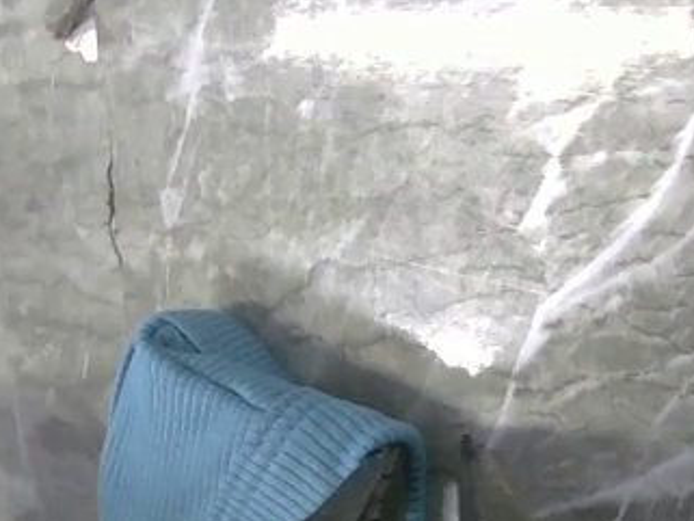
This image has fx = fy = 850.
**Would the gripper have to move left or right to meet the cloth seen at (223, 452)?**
left

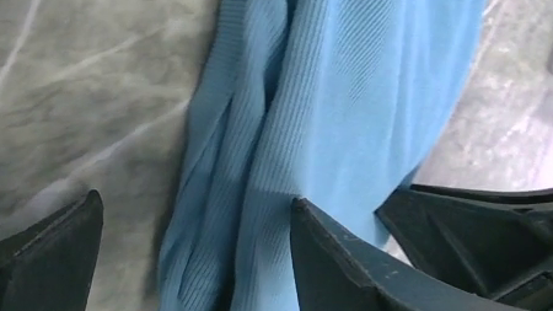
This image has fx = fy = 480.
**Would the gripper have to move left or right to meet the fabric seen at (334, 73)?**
right

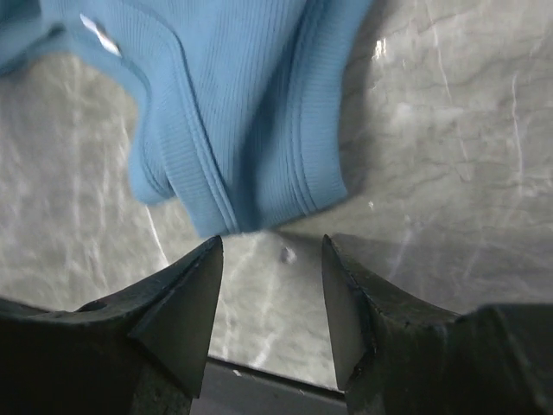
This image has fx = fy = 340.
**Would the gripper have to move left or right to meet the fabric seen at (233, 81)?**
left

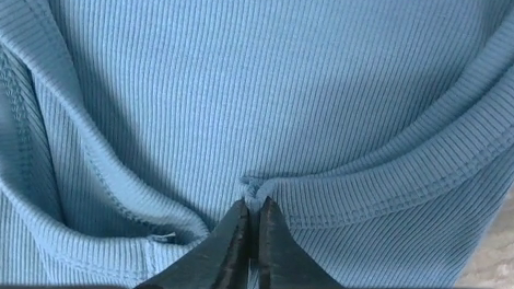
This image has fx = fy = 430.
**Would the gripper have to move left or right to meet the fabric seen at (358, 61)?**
right

